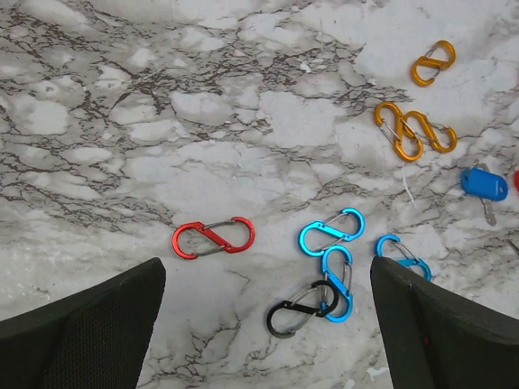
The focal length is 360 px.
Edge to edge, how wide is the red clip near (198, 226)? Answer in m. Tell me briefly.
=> About 0.019 m.
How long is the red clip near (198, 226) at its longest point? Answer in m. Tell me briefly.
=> I'd say 0.051 m.
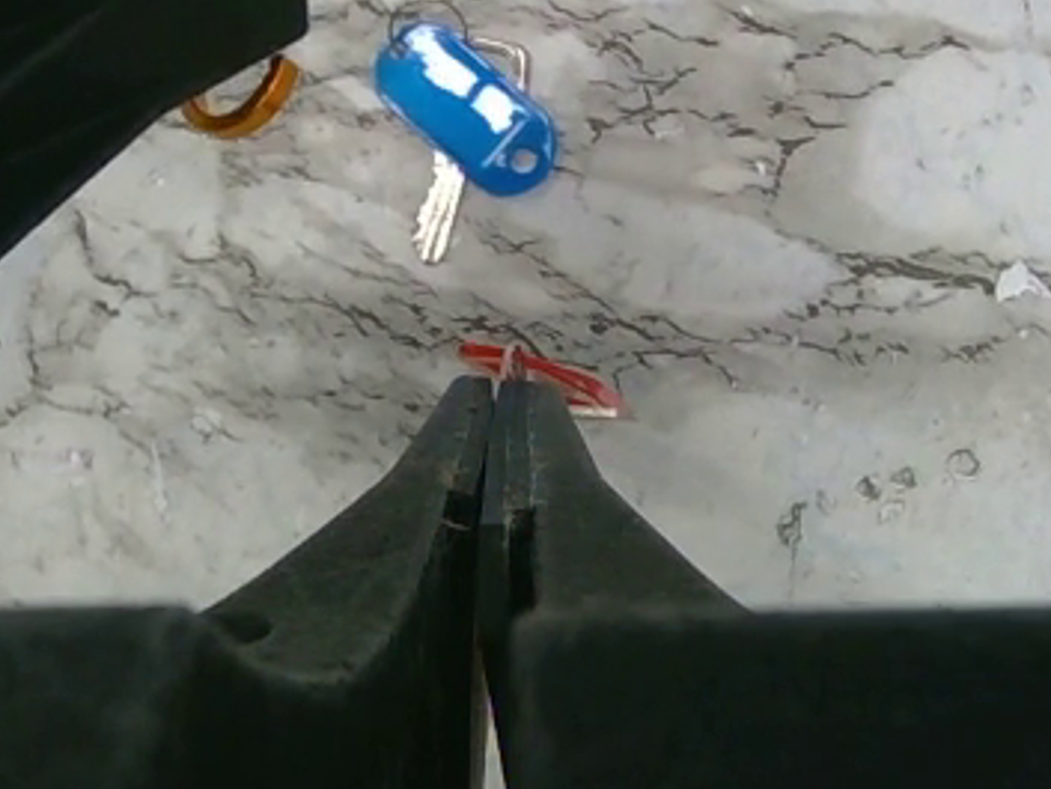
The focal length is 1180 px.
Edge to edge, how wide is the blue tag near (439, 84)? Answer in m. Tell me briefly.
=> About 0.021 m.
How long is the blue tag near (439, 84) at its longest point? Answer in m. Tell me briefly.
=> I'd say 0.048 m.
